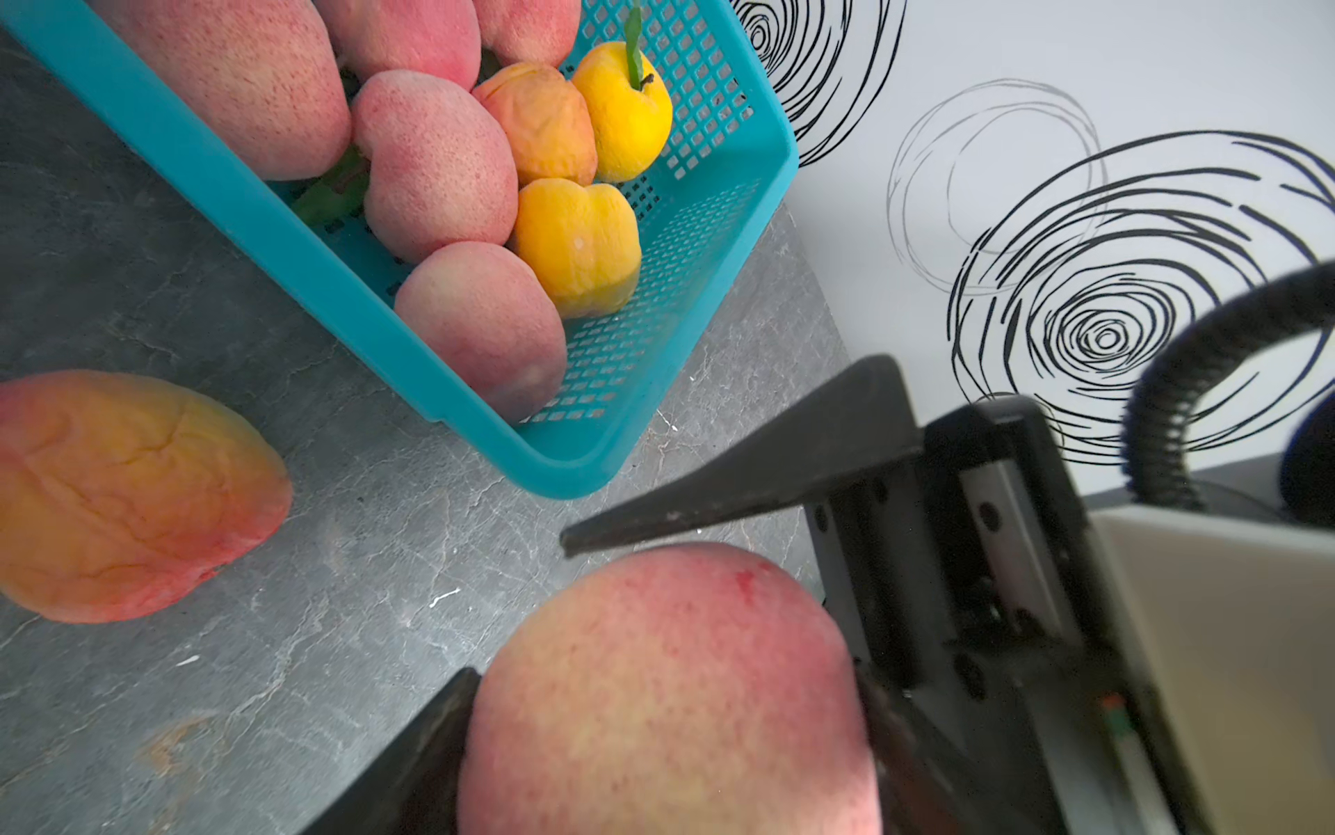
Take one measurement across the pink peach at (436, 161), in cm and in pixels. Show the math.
Physical size ≈ 6.1 cm
Edge pixels: (370, 170), (510, 152)
Apparent size = √((510 - 370)² + (170 - 152)²) = 141 px
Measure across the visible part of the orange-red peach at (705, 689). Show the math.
Physical size ≈ 6.3 cm
Edge pixels: (479, 689), (856, 689)
Apparent size = 856 - 479 = 377 px
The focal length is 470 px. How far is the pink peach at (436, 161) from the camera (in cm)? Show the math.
Distance from the camera = focal length · physical size / apparent size = 470 · 6.1 / 141 = 20.3 cm
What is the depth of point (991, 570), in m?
0.11
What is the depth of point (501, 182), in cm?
22.3
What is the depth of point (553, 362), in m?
0.22
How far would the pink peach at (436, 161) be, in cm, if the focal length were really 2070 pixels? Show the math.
Distance from the camera = focal length · physical size / apparent size = 2070 · 6.1 / 141 = 89.6 cm
